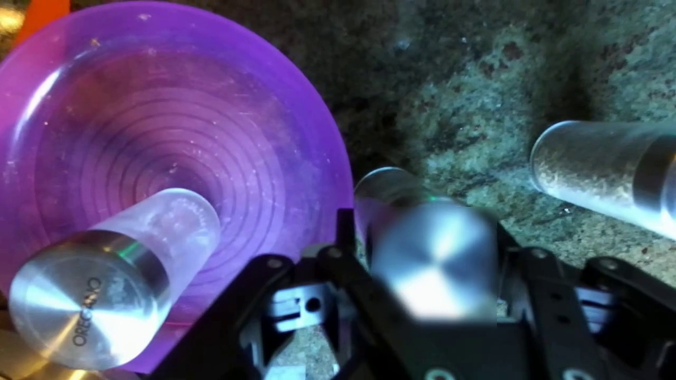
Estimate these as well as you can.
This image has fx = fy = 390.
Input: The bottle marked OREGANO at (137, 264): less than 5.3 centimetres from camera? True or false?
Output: false
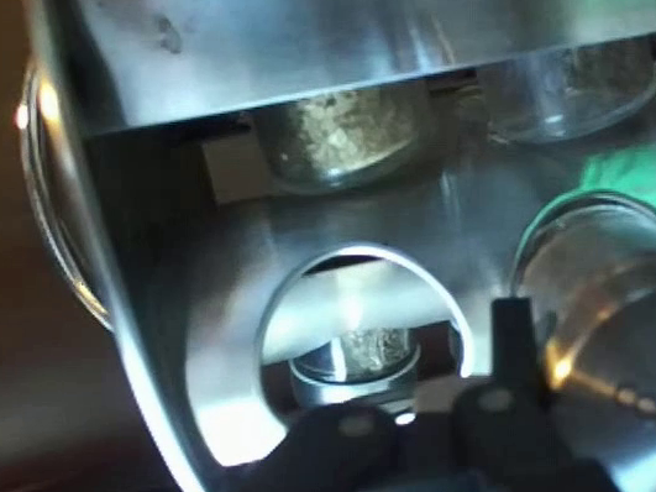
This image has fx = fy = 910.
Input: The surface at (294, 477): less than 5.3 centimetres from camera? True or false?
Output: false
